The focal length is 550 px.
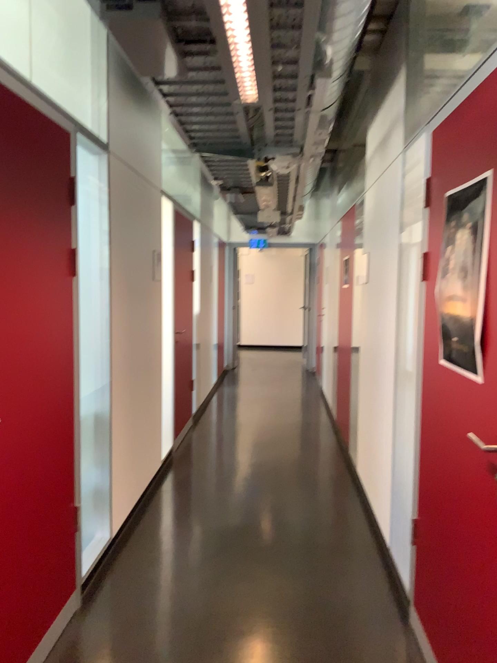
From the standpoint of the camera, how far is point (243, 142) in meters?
3.27

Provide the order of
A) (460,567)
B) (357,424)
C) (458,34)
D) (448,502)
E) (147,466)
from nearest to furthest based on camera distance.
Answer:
(460,567) → (448,502) → (458,34) → (147,466) → (357,424)

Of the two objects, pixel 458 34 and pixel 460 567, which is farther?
pixel 458 34

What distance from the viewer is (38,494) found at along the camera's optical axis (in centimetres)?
208

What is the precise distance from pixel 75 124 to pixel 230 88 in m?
0.73

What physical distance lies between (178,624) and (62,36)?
2.87m

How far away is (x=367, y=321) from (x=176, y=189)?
217 cm

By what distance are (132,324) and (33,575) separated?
5.49ft

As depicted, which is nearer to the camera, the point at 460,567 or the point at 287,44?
the point at 460,567

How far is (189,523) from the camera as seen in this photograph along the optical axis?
133 inches

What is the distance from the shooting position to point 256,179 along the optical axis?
4.50 m

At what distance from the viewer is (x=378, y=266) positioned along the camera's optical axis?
3.29 metres

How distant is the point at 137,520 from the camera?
3395 mm

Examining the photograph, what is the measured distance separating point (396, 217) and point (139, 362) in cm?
184

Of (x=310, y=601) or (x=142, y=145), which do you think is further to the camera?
(x=142, y=145)

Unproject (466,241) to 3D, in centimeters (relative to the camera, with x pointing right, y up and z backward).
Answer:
(68, 28, -173)

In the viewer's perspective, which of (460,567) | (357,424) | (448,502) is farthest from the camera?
(357,424)

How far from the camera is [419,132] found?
261 cm

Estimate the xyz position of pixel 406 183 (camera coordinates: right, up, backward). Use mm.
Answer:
(754, 700, -2654)

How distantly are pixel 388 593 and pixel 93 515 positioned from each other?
58.9 inches

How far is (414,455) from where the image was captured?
7.81 feet

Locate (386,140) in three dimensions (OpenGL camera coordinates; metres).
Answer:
(0.79, 1.10, -3.20)

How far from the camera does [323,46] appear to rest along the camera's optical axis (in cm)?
200
